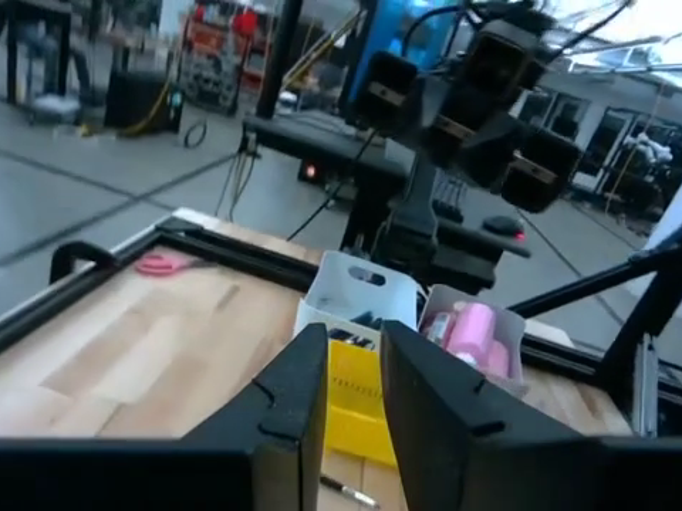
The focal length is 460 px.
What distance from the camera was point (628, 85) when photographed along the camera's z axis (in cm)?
426.3

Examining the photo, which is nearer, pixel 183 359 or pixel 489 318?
pixel 183 359

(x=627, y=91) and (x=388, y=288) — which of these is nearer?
(x=388, y=288)

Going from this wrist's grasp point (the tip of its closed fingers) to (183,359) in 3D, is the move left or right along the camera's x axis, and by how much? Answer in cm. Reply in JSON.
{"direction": "left", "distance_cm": 17.3}

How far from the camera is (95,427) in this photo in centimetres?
37.2

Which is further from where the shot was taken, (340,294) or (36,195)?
(36,195)

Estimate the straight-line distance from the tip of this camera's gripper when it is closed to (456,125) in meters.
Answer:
0.317

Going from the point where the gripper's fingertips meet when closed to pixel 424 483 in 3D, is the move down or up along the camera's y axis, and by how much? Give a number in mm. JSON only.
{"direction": "down", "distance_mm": 18}

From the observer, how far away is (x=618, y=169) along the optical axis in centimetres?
452.8

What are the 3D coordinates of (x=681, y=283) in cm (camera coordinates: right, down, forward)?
(45.9, 3.8, 64.6)

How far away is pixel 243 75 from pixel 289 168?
1112mm

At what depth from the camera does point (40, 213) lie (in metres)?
2.420

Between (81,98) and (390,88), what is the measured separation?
14.058ft

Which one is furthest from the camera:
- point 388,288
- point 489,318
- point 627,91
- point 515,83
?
point 627,91

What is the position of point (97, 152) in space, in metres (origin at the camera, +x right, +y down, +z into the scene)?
(-1.916, -0.810, 3.491)

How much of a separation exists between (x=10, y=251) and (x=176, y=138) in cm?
246.8

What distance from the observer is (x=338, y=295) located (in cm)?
68.1

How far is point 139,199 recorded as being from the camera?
295.6 cm

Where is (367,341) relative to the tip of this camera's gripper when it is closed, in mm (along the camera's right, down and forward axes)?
(25, 74, 397)

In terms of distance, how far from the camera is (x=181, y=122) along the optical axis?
456.9 centimetres

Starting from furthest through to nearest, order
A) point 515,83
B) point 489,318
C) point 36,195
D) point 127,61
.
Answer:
point 127,61 > point 36,195 > point 489,318 > point 515,83

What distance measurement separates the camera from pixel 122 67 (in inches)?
148.94

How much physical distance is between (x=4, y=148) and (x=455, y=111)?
364.7cm

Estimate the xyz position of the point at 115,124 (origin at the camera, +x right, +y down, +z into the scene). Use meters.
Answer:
(-1.938, -1.131, 3.833)

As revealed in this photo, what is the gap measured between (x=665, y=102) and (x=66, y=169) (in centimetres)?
495.9

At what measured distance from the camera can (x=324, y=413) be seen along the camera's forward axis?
0.289 ft

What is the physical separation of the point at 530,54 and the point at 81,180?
3.212 meters
